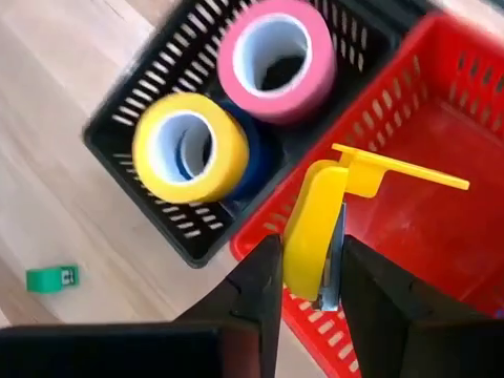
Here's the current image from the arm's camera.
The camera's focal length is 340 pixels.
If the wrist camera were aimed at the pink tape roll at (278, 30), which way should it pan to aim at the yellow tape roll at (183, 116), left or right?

left

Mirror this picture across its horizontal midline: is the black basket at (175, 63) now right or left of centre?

left

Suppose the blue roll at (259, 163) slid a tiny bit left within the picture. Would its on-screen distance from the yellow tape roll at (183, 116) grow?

no

